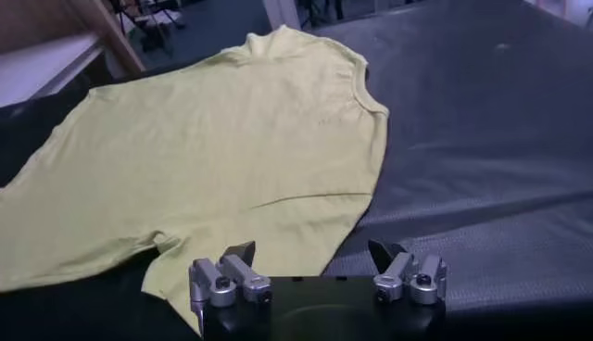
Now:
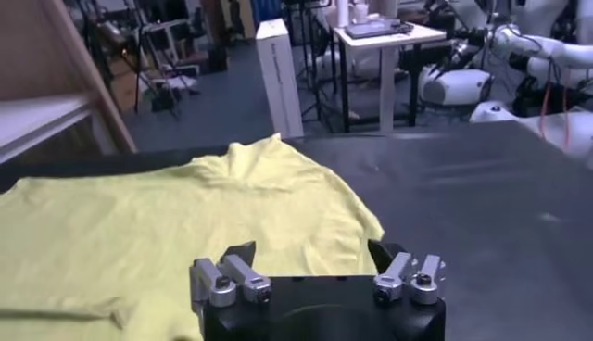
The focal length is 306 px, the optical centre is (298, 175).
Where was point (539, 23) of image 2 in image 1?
out of view
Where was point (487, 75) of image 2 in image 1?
out of view
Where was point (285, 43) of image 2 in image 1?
out of view
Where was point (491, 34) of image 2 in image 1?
out of view
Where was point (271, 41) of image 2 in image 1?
out of view
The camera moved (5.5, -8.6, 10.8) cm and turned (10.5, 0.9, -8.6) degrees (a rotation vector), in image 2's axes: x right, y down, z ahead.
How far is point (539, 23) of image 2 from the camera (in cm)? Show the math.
In image 1: out of view, so can't triangulate
Estimated depth ≈ 143.2 cm
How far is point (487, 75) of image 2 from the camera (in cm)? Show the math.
In image 1: out of view, so can't triangulate
Estimated depth ≈ 245.3 cm
